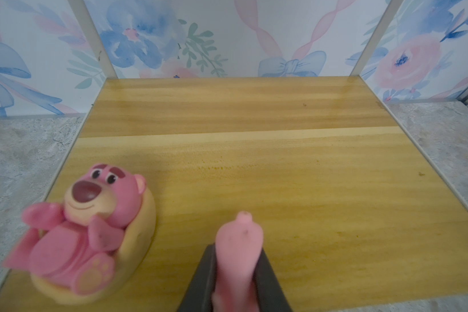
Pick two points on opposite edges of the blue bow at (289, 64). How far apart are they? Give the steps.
Physical size ≈ 14.2 cm
Endpoints: (259, 65), (324, 63)
Size in pixels = √((324 - 259)² + (65 - 63)²) = 65 px
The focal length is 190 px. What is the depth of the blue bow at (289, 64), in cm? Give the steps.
Distance from the camera = focal length × physical size / size in pixels = 190 × 14.2 / 65 = 41.5 cm
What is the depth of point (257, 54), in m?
0.377
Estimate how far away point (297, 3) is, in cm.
32.1
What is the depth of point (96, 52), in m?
0.185
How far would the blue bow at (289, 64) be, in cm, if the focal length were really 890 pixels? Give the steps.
Distance from the camera = focal length × physical size / size in pixels = 890 × 14.2 / 65 = 194.4 cm
